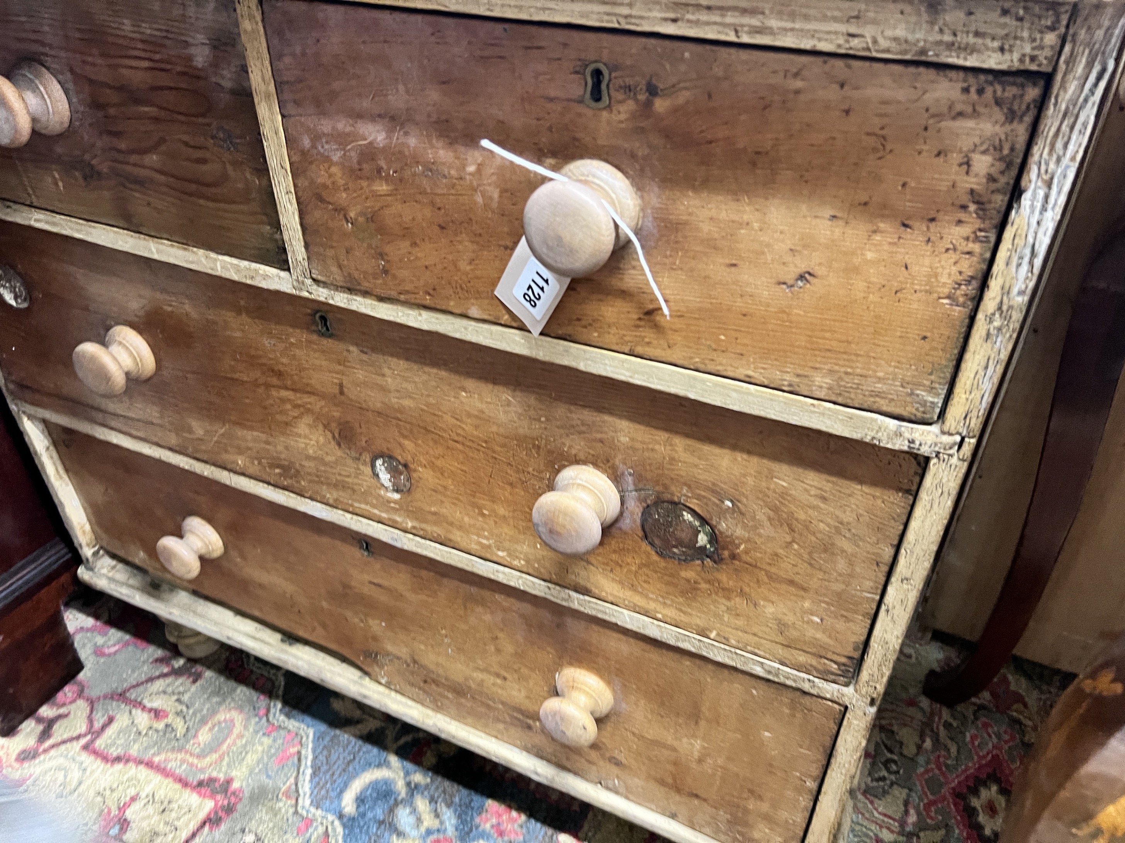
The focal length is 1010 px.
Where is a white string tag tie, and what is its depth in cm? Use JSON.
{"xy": [607, 203], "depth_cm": 46.3}
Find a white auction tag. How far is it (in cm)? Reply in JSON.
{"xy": [530, 288], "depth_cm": 52.7}
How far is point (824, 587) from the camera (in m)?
0.56
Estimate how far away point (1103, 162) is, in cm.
74.2
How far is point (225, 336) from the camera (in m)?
0.67
